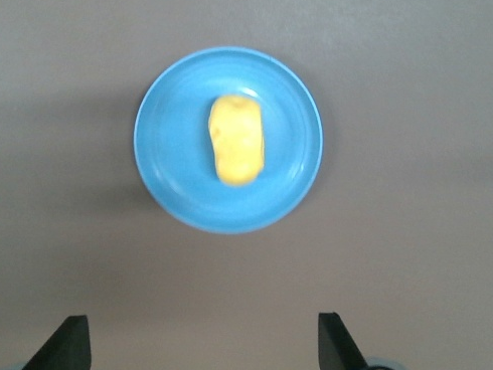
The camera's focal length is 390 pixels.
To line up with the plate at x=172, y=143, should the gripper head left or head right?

left

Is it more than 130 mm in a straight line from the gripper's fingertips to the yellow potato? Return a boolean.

true

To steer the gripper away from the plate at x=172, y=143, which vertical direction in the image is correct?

down

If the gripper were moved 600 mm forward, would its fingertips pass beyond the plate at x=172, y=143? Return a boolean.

true

